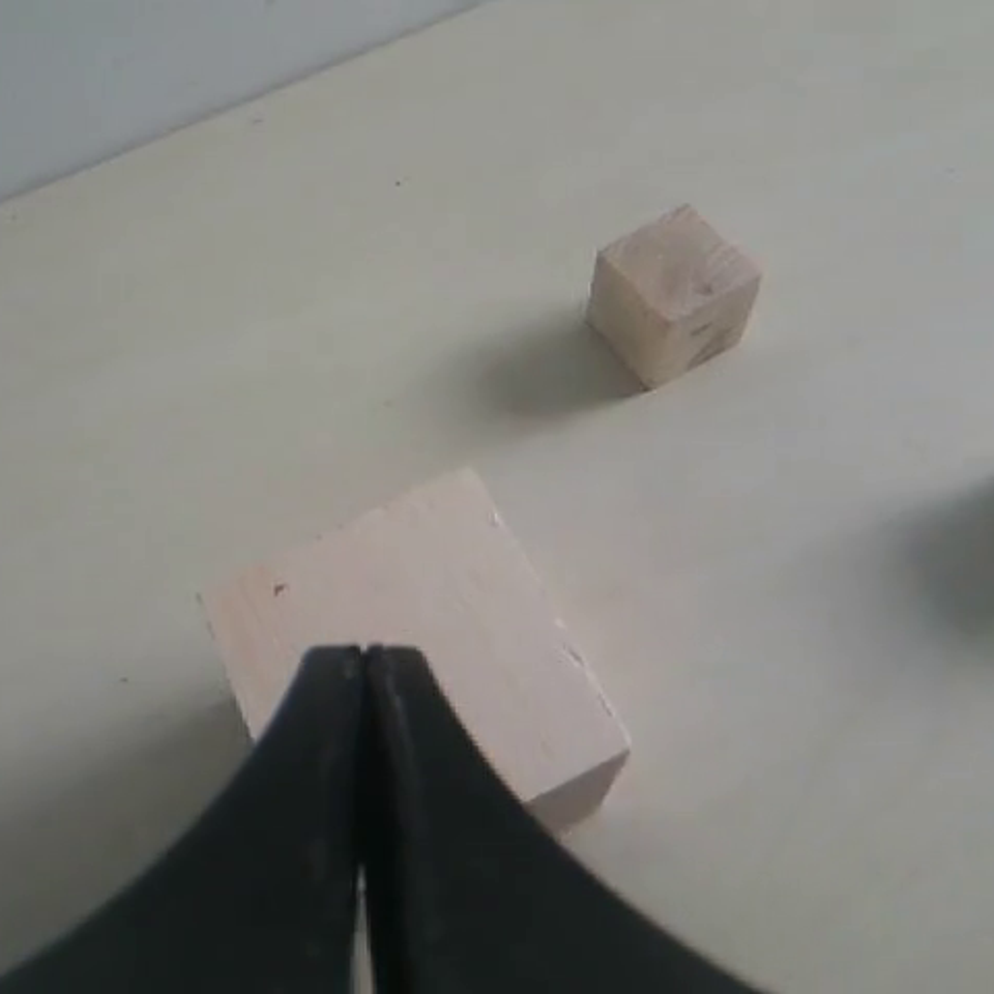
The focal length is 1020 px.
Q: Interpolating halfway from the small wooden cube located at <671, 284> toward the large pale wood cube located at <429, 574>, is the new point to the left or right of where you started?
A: Left
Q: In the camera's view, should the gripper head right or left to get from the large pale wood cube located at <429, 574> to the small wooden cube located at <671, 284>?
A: Right
